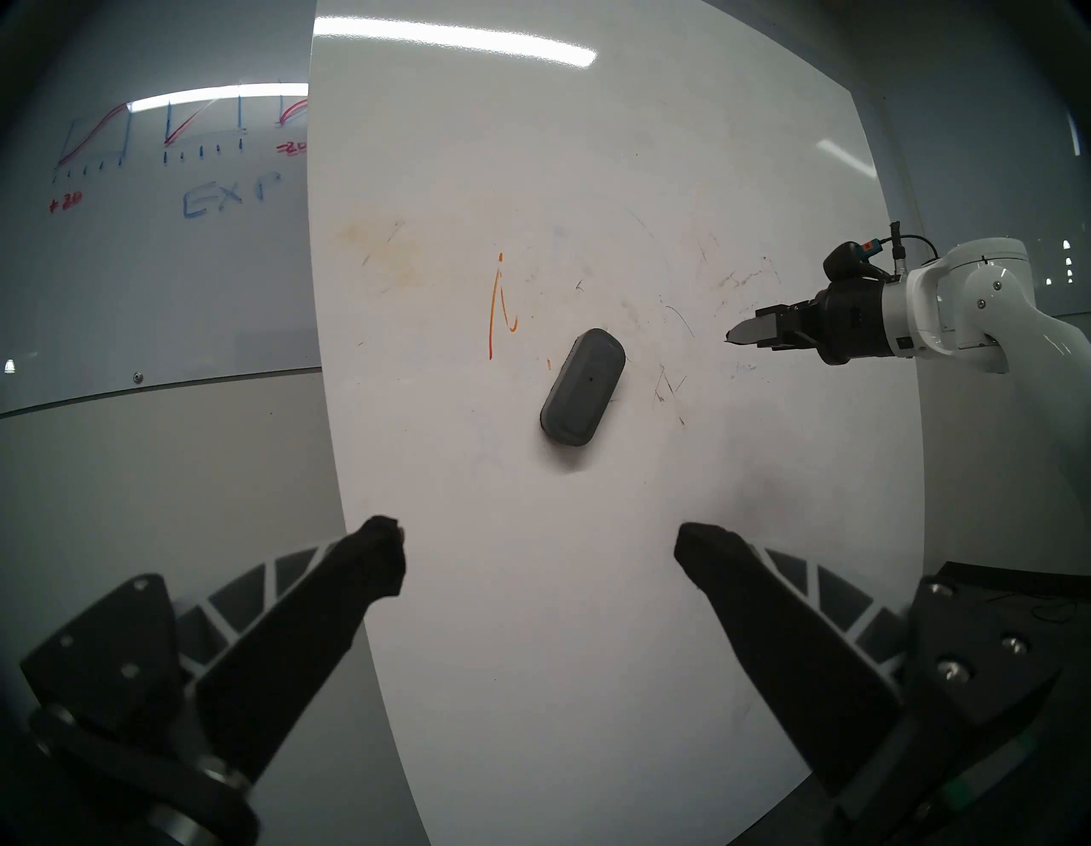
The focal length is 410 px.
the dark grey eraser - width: 0.061 m
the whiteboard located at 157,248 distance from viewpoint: 0.480 m
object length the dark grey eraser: 0.127 m
